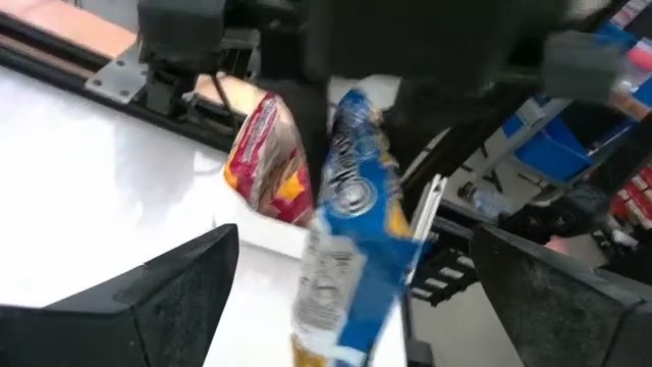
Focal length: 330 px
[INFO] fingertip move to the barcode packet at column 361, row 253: 0.0 inches to the right, 0.0 inches down, 0.2 inches back
